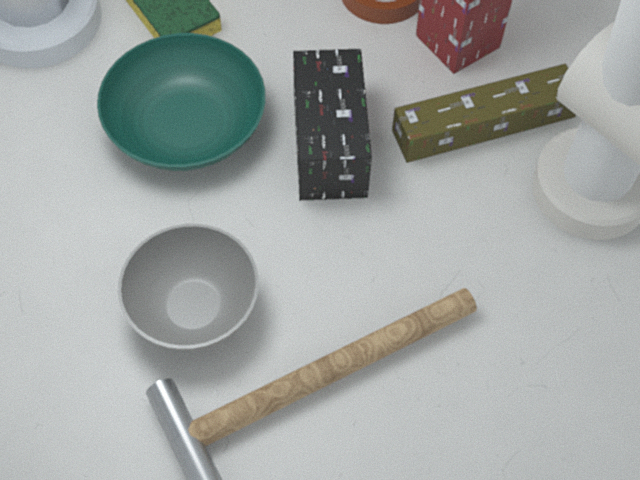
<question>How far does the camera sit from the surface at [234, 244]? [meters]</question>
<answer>about 0.919m</answer>
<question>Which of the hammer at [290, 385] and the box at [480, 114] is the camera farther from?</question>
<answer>the box</answer>
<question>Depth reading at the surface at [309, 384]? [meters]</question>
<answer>about 0.872m</answer>
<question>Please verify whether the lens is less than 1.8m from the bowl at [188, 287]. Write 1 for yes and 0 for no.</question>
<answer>1</answer>
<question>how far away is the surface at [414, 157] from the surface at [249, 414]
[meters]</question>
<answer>about 0.321m</answer>
